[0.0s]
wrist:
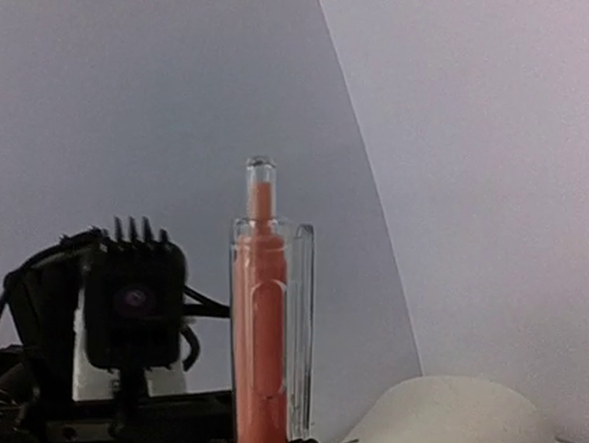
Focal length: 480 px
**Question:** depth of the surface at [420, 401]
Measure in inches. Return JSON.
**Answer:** {"answer_in": 16.6}

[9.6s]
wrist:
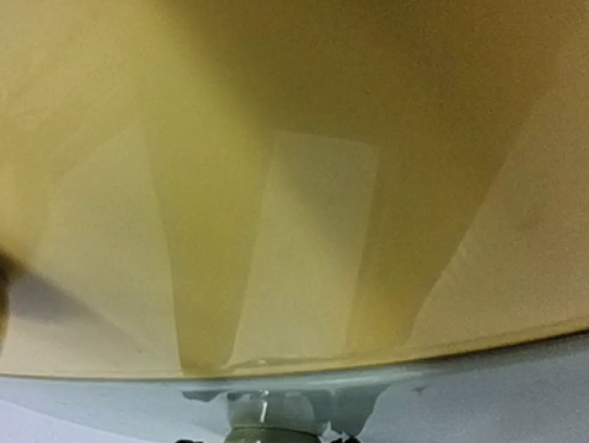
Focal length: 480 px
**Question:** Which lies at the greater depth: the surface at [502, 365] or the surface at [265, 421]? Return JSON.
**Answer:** {"answer": "surface at [265, 421]"}

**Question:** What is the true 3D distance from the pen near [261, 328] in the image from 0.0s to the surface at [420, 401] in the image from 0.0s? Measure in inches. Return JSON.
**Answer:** {"answer_in": 15.1}

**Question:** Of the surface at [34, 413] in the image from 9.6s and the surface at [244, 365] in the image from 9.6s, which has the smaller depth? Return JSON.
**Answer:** {"answer": "surface at [244, 365] in the image from 9.6s"}

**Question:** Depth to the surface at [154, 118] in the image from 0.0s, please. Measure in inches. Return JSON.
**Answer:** {"answer_in": 26.1}

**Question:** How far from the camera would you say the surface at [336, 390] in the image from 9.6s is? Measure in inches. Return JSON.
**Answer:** {"answer_in": 2.7}

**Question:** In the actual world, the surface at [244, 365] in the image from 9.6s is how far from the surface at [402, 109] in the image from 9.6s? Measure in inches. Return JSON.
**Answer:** {"answer_in": 1.8}

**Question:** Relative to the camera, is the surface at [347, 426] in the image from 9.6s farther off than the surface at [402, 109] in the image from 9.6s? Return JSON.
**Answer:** {"answer": true}

